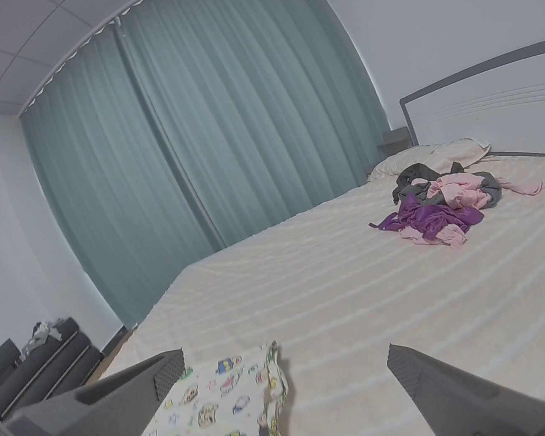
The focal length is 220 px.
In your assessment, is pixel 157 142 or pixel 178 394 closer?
pixel 178 394

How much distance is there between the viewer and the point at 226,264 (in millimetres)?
1160

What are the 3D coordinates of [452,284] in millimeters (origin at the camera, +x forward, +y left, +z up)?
(335, -355, -122)

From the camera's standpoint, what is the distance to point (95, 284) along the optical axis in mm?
1890

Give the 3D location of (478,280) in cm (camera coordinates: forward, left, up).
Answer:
(30.4, -39.5, -10.9)

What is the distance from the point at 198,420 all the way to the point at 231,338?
24.8cm

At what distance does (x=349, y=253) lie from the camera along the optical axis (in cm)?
65.3

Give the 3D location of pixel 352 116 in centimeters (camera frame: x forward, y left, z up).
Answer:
(166.6, -64.9, 85.1)

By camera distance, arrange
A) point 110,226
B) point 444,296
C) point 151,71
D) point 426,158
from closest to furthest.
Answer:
point 444,296
point 426,158
point 151,71
point 110,226

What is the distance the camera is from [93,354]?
149.5 centimetres

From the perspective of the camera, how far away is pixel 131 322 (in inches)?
78.19

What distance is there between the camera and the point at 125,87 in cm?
155.0

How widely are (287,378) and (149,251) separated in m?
1.895

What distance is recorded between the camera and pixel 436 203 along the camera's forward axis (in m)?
0.547

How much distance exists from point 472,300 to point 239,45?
205.2 cm

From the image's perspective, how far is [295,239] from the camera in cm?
101.4

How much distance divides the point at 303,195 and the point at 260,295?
1.184 m

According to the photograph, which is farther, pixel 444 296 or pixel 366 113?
pixel 366 113

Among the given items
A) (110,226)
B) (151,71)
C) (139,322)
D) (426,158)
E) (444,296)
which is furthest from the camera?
(139,322)

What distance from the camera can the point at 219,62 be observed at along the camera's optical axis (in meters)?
1.532

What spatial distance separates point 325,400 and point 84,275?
8.631 feet

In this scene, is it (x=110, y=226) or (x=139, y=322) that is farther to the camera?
(x=139, y=322)

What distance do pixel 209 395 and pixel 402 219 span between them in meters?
0.680
